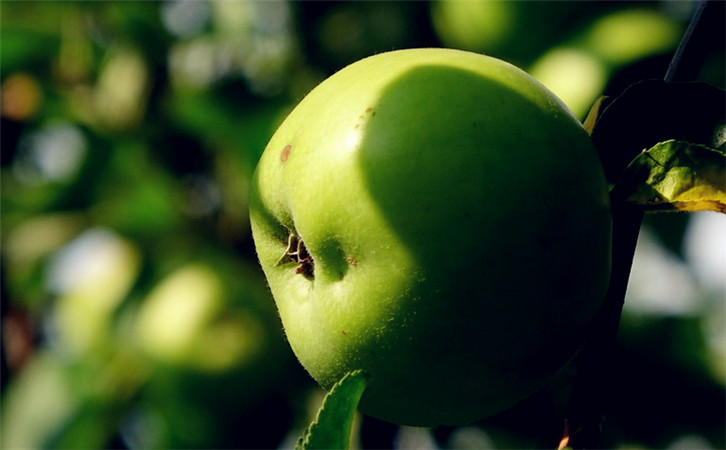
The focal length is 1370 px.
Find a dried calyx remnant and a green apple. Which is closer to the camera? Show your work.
Dried calyx remnant: at (297, 256), depth ≈ 28.1 cm
Green apple: at (433, 232), depth ≈ 24.6 cm
Depths: 24.6 < 28.1
Closer to the camera: green apple
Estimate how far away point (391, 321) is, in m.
0.252
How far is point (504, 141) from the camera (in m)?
0.250
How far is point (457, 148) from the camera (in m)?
0.248
